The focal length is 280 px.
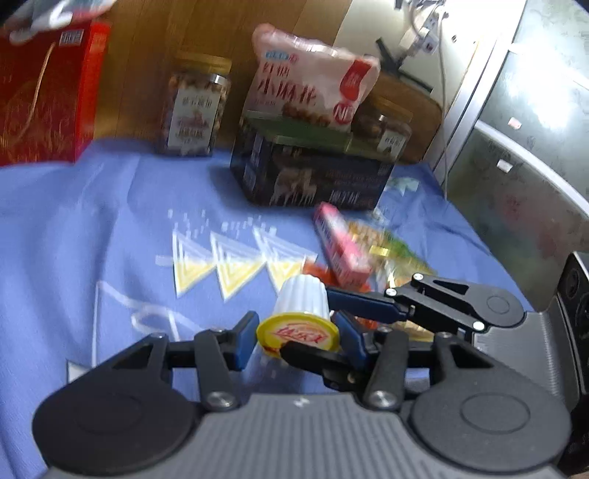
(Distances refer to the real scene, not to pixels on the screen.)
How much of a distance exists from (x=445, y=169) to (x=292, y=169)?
1.840 ft

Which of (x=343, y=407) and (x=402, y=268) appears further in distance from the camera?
(x=402, y=268)

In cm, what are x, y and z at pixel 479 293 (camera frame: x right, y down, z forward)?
(12.2, 2.8, 15.7)

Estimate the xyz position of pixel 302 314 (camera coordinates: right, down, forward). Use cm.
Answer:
(0.1, 2.9, 13.1)

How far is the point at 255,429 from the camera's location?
0.049 meters

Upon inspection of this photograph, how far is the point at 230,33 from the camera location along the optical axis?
330mm

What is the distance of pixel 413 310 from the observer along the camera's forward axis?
6.31 inches

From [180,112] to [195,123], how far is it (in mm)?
29

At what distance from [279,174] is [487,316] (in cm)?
24.7

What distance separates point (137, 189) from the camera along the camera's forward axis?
0.255 metres

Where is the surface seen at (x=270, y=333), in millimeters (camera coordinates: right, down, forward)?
(-16, 41, 137)

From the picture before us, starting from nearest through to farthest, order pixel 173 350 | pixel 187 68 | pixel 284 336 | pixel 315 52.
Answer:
pixel 173 350
pixel 284 336
pixel 187 68
pixel 315 52

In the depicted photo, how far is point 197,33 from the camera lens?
0.308 m

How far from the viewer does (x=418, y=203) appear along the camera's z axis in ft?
1.527

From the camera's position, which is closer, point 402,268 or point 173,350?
point 173,350

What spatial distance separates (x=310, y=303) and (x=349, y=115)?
403 mm

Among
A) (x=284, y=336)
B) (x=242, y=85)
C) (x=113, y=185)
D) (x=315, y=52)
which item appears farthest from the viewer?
(x=242, y=85)

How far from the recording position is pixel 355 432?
0.048m

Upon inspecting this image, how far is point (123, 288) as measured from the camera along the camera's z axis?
160 mm

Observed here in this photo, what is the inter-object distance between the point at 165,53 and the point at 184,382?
0.455 meters

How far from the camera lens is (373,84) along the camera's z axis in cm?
43.3

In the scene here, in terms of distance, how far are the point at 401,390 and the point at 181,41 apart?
497mm
